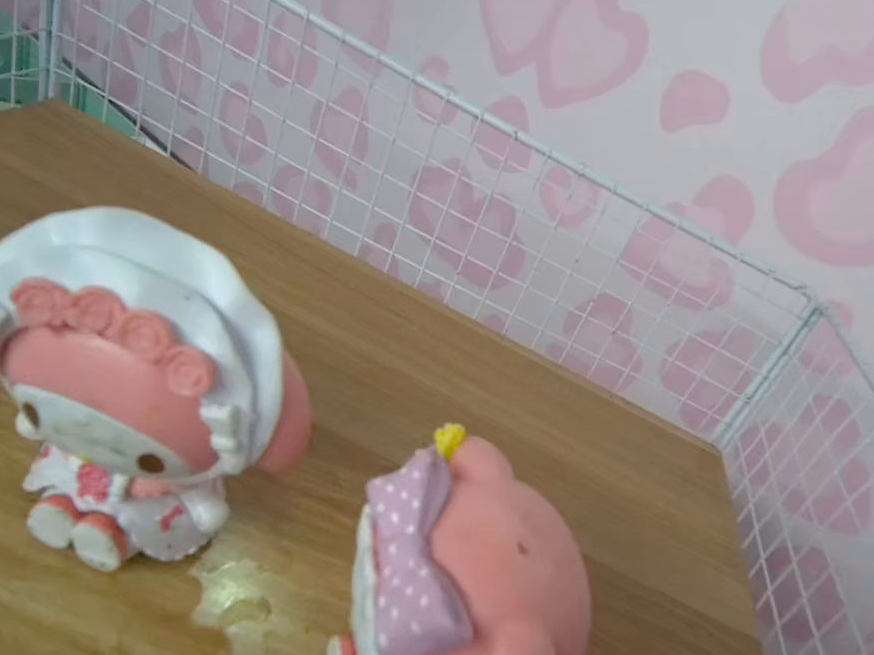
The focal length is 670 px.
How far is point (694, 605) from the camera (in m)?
0.20
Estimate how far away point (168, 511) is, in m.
0.13
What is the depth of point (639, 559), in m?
0.21
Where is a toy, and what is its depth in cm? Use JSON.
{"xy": [121, 331], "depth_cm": 10.3}
